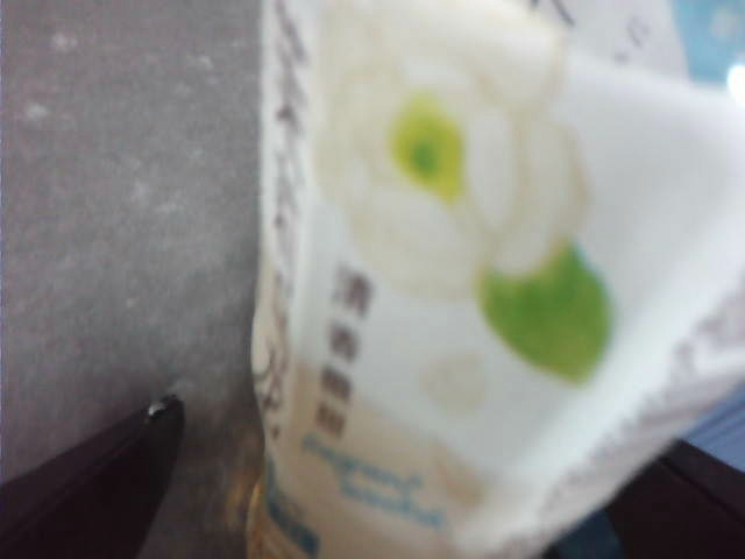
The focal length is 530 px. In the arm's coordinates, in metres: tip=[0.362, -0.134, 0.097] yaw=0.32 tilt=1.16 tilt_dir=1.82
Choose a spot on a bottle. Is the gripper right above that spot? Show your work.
Bottle: at (466, 291)
Spot straight below the gripper: (385, 407)
Error right in the image ≈ 0.013 m
Error up in the image ≈ 0.011 m
Image right, in the arm's axes = (cos(yaw), sin(yaw)) = (cos(0.32), sin(0.32)) = (0.949, 0.315)
Image up, in the arm's axes = (-sin(yaw), cos(yaw)) = (-0.315, 0.949)
Move = error right * image right + error up * image up = 0.013 * (0.949, 0.315) + 0.011 * (-0.315, 0.949) = (0.009, 0.015) m
New position = tip + move = (0.362, -0.134) + (0.009, 0.015) = (0.371, -0.119) m
Length of the move = sqrt(0.009^2 + 0.015^2) = 0.017 m
Lined up (within 0.02 m)? 0.017 < 0.02, so yes
